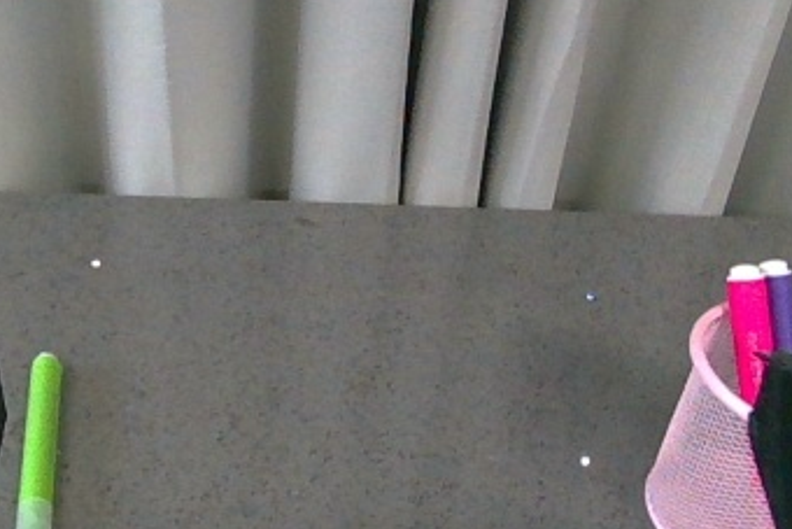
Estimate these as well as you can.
<question>Left/right offset of the purple pen located at <779, 273> with respect to the end effector in cm? Leave out the unit. Positive means left.</question>
<answer>-19.1</answer>
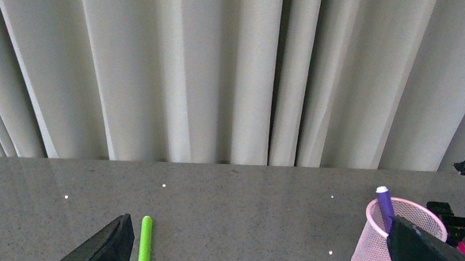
<question>Left/right offset of the purple pen with respect to the end effector in cm? Leave out the unit. Use signs: + is left.</question>
<answer>-18.7</answer>
